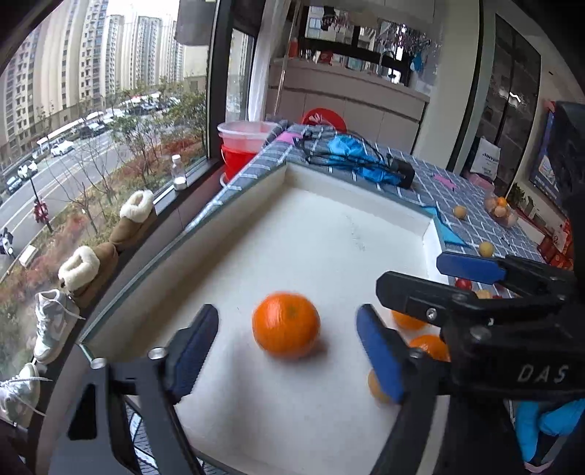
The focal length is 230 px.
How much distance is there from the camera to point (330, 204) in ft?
0.881

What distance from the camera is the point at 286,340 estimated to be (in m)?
0.107

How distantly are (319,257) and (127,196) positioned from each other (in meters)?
0.923

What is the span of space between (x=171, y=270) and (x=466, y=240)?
387 millimetres

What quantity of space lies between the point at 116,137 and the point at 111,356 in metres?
0.957

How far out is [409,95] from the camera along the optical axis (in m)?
1.131

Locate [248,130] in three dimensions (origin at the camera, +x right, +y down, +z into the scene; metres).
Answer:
(-0.229, -0.700, 1.185)

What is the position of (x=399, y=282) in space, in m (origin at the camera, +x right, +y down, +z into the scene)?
(0.052, 0.015, 0.095)

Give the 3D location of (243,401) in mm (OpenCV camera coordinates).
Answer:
(-25, 85, 104)

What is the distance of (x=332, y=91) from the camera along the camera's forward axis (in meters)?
1.243

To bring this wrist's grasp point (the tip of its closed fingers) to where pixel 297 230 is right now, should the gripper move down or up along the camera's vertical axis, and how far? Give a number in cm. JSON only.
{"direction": "up", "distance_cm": 5.4}

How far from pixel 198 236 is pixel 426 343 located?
0.173 meters

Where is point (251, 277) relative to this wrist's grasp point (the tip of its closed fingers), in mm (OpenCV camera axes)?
(-27, -13, 40)

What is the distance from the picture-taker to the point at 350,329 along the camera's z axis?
14.8 cm

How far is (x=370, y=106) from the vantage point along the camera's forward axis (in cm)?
126.2

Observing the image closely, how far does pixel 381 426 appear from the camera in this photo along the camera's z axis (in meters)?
0.096

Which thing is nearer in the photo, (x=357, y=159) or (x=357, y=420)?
(x=357, y=420)

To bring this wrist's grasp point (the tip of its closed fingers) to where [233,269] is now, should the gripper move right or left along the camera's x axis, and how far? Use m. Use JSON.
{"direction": "left", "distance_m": 0.042}

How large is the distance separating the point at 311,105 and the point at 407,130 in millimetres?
725

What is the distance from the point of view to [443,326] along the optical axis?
0.065 m

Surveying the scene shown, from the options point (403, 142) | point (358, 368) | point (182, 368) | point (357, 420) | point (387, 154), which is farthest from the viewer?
point (403, 142)

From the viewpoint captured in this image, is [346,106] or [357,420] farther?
[346,106]

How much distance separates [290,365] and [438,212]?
354 millimetres

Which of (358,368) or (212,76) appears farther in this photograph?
(212,76)

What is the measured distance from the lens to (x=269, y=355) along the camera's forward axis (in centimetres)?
12.7

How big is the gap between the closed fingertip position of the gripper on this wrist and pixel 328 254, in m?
0.087

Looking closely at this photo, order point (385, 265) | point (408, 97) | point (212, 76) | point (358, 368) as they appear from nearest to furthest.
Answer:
point (358, 368) → point (385, 265) → point (212, 76) → point (408, 97)
